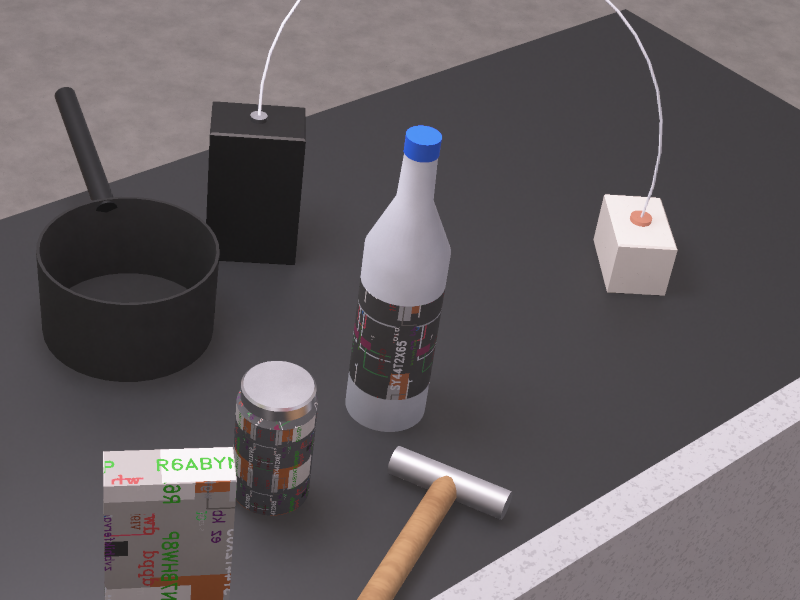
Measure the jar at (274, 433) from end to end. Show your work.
Real size ≈ 13.6 cm
Endpoints: (270, 515), (279, 361)
Size in the image = √((279 − 270)² + (515 − 361)²) = 154 px
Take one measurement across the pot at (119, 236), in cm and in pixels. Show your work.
Real size ≈ 16.5 cm
Endpoints: (43, 230), (218, 244)
Size in the image = √((218 − 43)² + (244 − 230)²) = 176 px
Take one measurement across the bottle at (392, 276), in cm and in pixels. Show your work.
Real size ≈ 7.5 cm
Endpoints: (361, 271), (445, 285)
Size in the image = √((445 − 361)² + (285 − 271)²) = 85 px
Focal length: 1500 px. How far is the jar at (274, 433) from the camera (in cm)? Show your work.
Depth = focal length × real size ÷ size in the image = 1500 × 13.6 ÷ 154 = 132.5 cm
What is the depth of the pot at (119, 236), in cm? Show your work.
Depth = focal length × real size ÷ size in the image = 1500 × 16.5 ÷ 176 = 140.6 cm
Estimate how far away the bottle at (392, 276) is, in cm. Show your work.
Depth = focal length × real size ÷ size in the image = 1500 × 7.5 ÷ 85 = 132.4 cm
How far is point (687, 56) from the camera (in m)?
2.047
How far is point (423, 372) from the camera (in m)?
1.369
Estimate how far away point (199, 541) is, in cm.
112.4
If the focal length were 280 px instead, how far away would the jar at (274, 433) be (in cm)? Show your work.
Depth = focal length × real size ÷ size in the image = 280 × 13.6 ÷ 154 = 24.7 cm
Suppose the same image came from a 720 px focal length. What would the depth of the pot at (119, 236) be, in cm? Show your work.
Depth = focal length × real size ÷ size in the image = 720 × 16.5 ÷ 176 = 67.5 cm
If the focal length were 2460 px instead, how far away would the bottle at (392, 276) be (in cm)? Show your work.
Depth = focal length × real size ÷ size in the image = 2460 × 7.5 ÷ 85 = 217.1 cm
